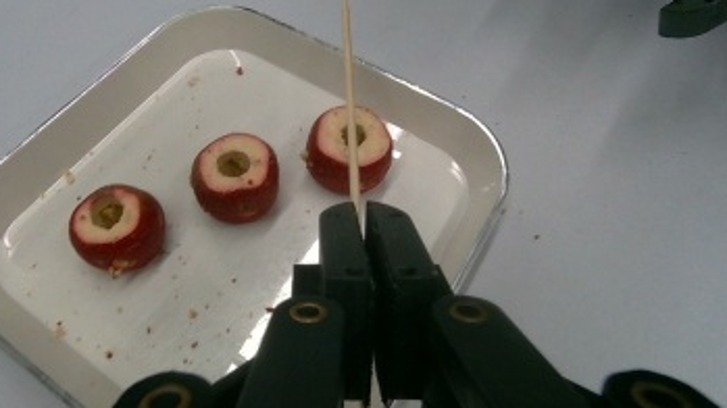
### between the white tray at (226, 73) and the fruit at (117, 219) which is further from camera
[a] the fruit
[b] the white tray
b

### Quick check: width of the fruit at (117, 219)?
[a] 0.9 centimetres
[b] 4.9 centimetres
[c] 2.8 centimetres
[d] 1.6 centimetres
c

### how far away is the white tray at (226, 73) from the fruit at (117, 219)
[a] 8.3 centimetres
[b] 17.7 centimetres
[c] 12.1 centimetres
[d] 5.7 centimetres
a

